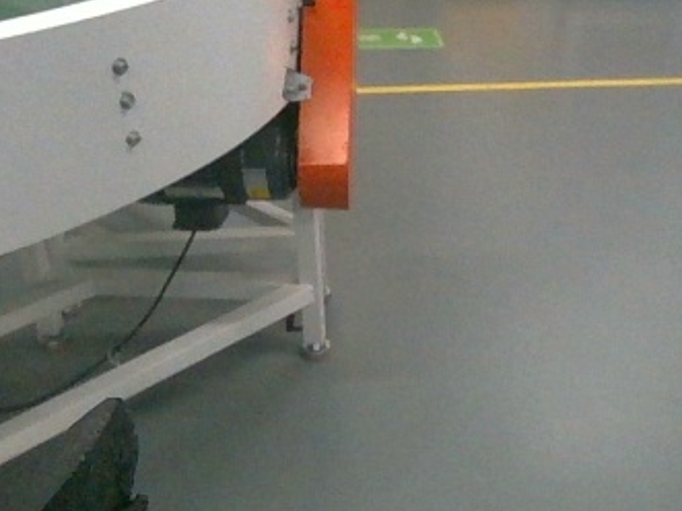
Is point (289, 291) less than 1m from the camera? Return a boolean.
false

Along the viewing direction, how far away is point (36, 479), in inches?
3.3in

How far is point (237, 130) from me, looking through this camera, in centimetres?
117.3cm

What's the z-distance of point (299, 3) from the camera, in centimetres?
130.4cm

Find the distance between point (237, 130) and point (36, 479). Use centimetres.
111.2cm

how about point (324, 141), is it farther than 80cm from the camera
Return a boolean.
true

